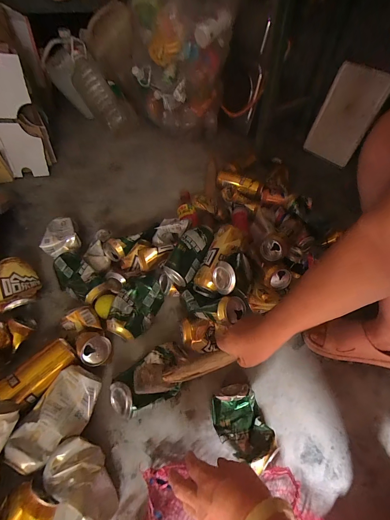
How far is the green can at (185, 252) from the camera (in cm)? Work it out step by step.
Edge pixels: (206, 225), (173, 284)
Real size ≈ 15.1 cm
Size in pixels = √((206 − 173)² + (284 − 225)²) = 68 px
Focal length ≈ 260 px
Distance from the camera = focal length × real size / size in pixels = 260 × 15.1 / 68 = 57.7 cm
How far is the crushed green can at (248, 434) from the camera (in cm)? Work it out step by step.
Edge pixels: (221, 388), (265, 470)
Real size ≈ 16.2 cm
Size in pixels = √((265 − 221)² + (470 − 388)²) = 93 px
Distance from the camera = focal length × real size / size in pixels = 260 × 16.2 / 93 = 45.3 cm
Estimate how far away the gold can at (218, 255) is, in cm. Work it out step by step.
Edge pixels: (236, 227), (204, 295)
Real size ≈ 16.2 cm
Size in pixels = √((236 − 204)² + (295 − 227)²) = 75 px
Distance from the camera = focal length × real size / size in pixels = 260 × 16.2 / 75 = 56.2 cm
